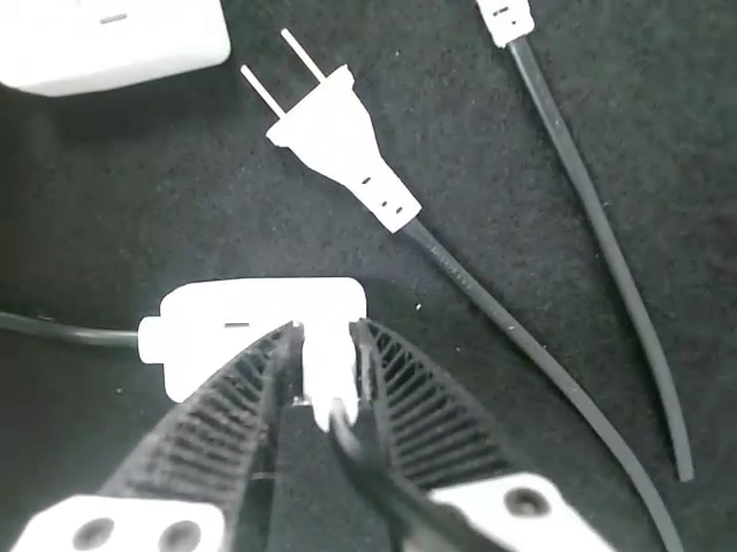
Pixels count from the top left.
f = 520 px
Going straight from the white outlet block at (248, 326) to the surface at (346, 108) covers 59 mm.
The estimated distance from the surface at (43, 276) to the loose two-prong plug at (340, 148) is 87 mm.
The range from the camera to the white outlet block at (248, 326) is 133 mm.
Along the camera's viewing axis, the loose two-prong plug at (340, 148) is 125 mm out.
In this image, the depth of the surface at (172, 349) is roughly 133 mm.
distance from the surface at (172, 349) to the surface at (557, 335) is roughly 99 mm
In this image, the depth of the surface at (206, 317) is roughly 133 mm.
